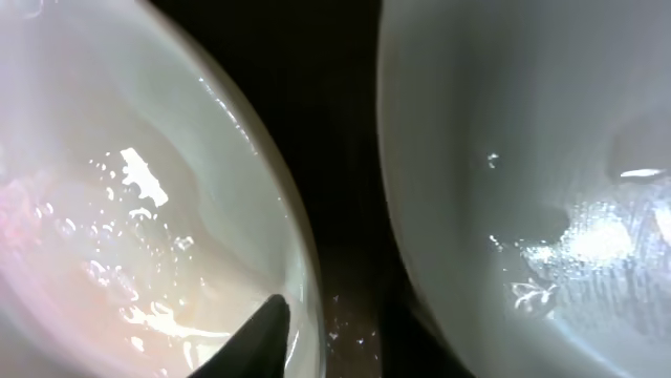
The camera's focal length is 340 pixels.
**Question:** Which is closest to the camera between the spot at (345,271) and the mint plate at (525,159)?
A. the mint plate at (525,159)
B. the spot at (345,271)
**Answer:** A

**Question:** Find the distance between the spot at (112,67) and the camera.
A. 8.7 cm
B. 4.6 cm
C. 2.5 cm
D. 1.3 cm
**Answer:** A

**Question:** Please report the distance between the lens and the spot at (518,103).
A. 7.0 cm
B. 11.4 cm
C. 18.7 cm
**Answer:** A

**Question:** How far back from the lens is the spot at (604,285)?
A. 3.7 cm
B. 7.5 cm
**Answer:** B

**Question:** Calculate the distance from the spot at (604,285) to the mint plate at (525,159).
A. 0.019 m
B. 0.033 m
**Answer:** B

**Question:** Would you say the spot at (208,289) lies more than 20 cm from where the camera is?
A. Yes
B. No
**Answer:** B

